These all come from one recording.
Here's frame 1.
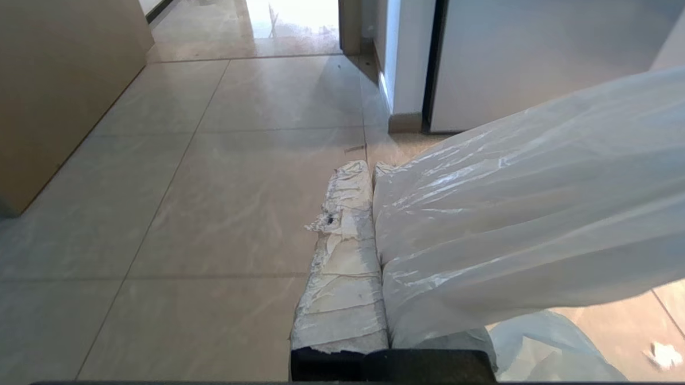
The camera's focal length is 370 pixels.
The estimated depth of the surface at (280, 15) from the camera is 2.19 m.
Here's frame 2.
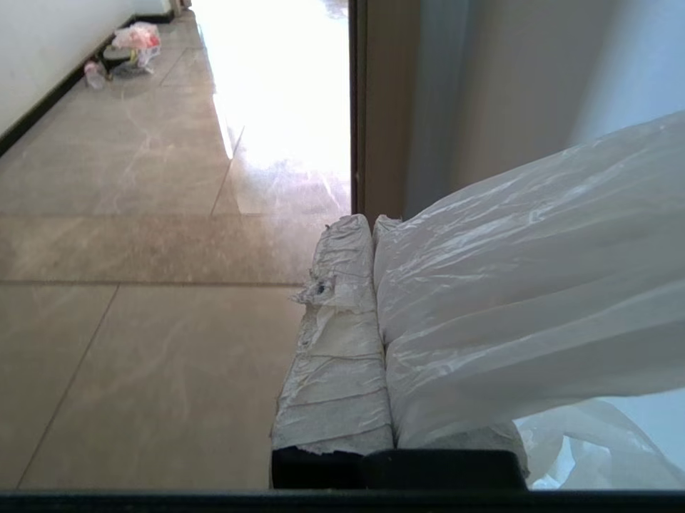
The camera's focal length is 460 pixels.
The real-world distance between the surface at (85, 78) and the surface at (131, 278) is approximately 1.29 m.
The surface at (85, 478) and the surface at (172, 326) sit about 0.31 m from each other.
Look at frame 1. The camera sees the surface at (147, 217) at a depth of 1.03 m.
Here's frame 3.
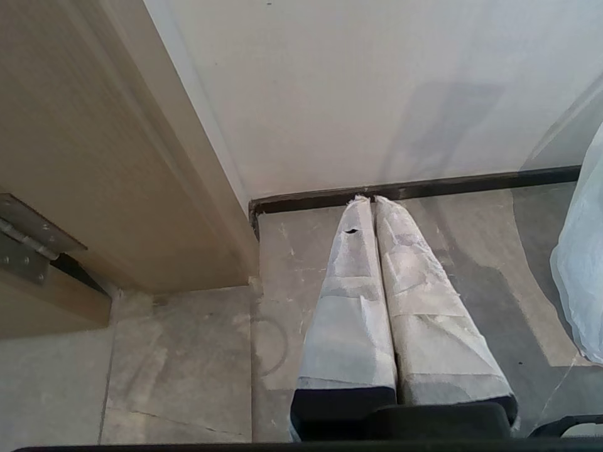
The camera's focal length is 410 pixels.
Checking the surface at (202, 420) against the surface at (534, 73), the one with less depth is the surface at (534, 73).
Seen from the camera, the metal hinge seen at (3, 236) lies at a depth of 0.55 m.
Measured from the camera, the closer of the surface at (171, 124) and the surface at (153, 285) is the surface at (171, 124).
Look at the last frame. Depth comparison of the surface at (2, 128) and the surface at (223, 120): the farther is the surface at (223, 120).
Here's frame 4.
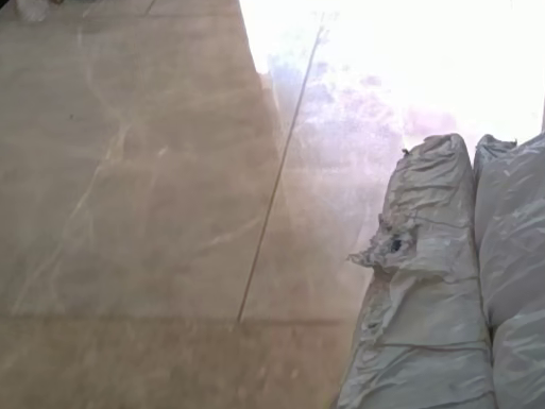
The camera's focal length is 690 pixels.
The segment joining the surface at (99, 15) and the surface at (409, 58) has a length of 0.73 m.
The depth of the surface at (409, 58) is 1.32 m.
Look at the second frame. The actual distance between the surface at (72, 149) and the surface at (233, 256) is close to 0.79 m.
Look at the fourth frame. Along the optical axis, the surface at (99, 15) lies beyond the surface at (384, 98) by 0.40 m.
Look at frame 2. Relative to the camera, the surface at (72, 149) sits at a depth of 1.46 m.
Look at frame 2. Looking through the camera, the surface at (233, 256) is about 1.08 m away.
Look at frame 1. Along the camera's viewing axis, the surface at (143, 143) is 1.28 m out.
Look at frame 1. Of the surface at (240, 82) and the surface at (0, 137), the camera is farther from the surface at (240, 82).
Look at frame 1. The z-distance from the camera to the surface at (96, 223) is 1.02 m.
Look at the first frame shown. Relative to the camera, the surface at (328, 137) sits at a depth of 1.27 m.
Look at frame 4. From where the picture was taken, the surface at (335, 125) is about 1.21 m away.
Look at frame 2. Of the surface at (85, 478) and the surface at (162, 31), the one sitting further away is the surface at (162, 31).
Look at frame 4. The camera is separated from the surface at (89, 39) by 1.56 m.
